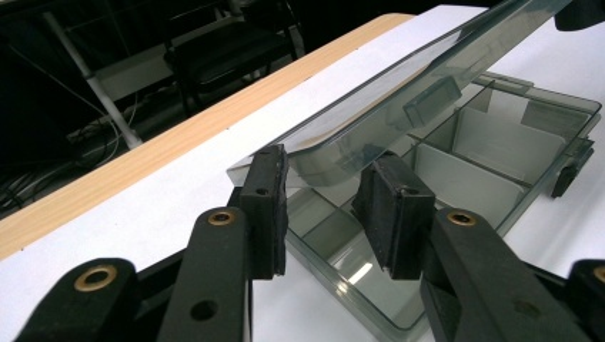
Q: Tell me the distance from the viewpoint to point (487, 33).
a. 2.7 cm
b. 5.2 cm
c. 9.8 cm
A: c
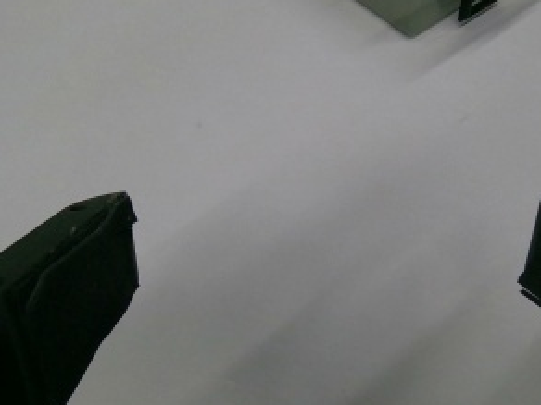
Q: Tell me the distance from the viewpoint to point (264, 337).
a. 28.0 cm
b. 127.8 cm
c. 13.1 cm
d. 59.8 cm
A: c
